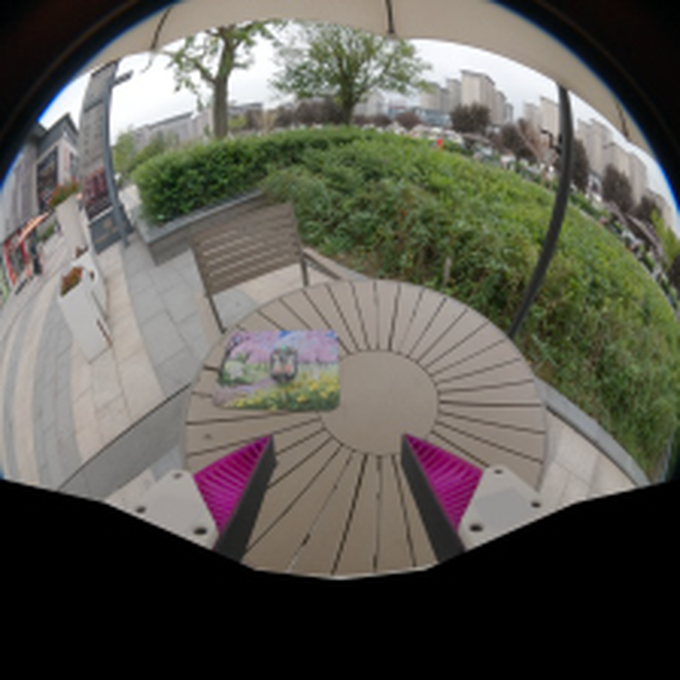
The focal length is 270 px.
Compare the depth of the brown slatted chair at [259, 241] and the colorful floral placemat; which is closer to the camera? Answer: It's the colorful floral placemat.
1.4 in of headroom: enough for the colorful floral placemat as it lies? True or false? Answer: True
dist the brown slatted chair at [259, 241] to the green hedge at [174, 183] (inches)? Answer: Best guess: 98 in.
